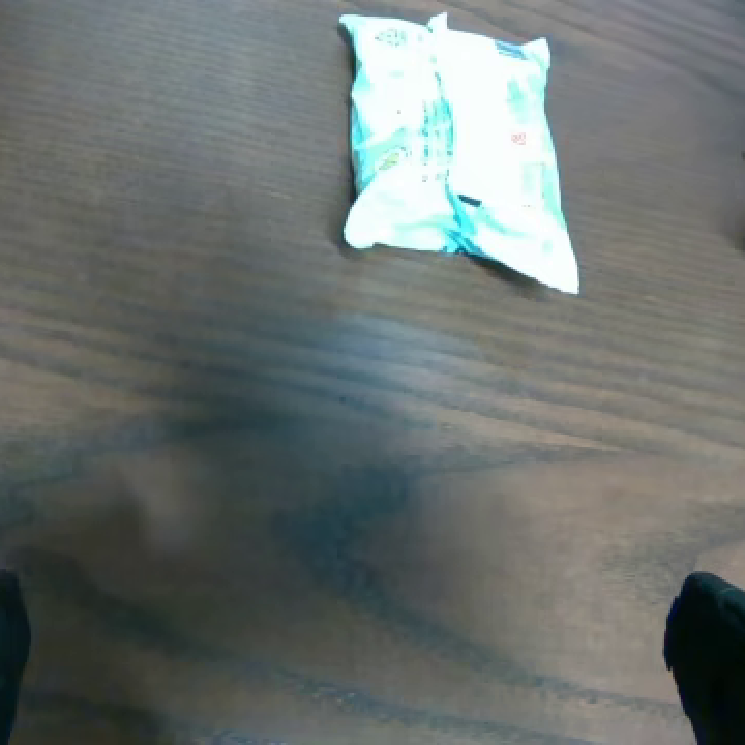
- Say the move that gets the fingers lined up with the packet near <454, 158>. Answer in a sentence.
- That's 40 mm to the right and 36 mm up.
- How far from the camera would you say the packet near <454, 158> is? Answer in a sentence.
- The depth is 236 mm.
